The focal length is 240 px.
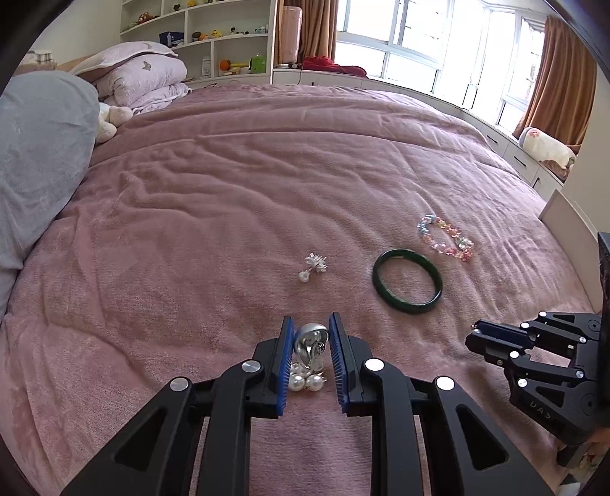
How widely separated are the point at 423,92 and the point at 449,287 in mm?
2201

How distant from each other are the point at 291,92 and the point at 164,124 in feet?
2.118

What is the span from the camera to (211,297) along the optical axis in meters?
0.183

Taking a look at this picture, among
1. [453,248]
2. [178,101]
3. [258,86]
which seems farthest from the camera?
[258,86]

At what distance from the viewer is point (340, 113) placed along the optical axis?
55.7 cm

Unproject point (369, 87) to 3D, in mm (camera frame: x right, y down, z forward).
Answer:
(521, -1333, 1547)

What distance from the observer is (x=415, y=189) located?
0.338 meters

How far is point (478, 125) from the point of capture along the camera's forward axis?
144.1 cm

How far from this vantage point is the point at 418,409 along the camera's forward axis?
0.181 ft

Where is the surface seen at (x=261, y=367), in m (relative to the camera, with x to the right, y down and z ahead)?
(-0.015, 0.040, 0.070)

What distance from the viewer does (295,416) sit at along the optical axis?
0.384ft

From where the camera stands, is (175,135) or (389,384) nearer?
(389,384)

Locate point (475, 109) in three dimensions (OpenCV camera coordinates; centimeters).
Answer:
(210.6, -179.2, 196.0)

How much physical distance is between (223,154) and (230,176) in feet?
0.286

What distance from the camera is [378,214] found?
28.0cm

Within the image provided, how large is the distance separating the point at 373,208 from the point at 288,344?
237 mm

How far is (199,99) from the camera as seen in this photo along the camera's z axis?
86.3 cm

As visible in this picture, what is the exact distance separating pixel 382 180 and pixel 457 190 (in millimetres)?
163

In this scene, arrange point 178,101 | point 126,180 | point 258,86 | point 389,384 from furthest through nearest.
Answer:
point 258,86
point 178,101
point 126,180
point 389,384

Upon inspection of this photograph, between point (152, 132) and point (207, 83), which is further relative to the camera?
point (207, 83)

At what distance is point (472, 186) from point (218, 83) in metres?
1.533

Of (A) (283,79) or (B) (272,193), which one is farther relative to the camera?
(A) (283,79)

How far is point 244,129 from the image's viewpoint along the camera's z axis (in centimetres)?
48.1
